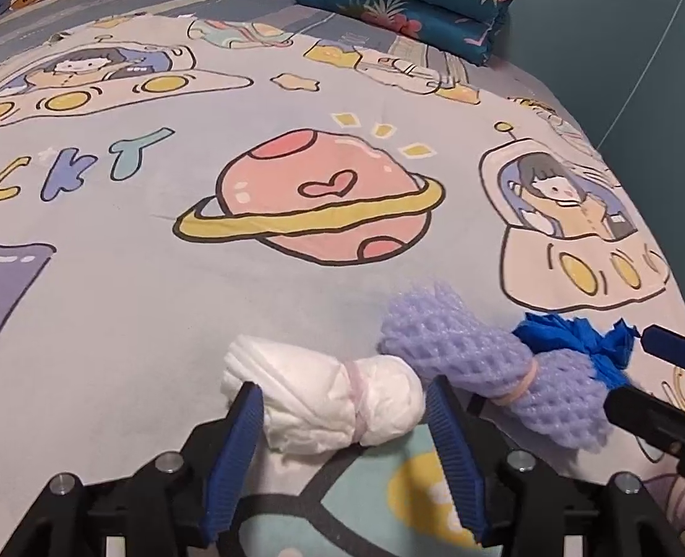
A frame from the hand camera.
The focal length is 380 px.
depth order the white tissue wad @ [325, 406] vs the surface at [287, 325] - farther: The surface at [287, 325].
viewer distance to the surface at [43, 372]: 123 millimetres.
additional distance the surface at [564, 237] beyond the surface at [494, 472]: 229 millimetres.
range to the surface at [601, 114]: 1234 millimetres.
